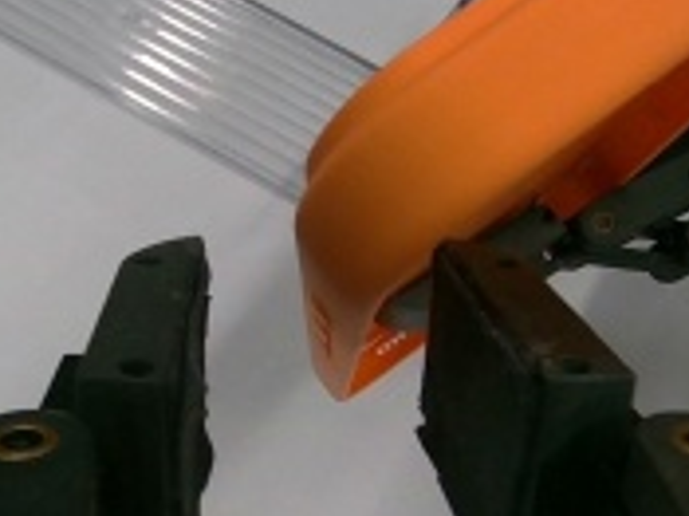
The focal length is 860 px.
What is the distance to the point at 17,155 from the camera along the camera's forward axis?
0.31 meters

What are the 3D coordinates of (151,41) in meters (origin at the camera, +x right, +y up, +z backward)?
(-0.084, 0.093, -0.368)

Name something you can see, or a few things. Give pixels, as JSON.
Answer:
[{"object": "orange case", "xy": [608, 57]}]

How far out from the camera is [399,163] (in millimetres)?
94

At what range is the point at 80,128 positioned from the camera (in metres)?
0.33

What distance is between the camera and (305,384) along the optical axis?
28.5cm

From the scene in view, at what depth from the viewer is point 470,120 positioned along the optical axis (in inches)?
3.49

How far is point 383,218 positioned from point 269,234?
8.96 inches

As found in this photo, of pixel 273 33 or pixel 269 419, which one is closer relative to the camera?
pixel 269 419

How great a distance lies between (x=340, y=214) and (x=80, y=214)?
8.77 inches

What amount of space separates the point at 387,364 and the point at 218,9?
23.4 cm

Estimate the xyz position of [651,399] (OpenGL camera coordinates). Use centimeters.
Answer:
(11.2, -5.3, -32.2)

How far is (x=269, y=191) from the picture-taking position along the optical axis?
33.5 cm

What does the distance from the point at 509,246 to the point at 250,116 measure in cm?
19.4

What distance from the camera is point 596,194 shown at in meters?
0.19

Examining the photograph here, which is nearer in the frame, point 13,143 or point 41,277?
point 41,277

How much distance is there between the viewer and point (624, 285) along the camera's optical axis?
35.7 cm

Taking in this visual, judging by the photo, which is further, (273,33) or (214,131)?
(273,33)
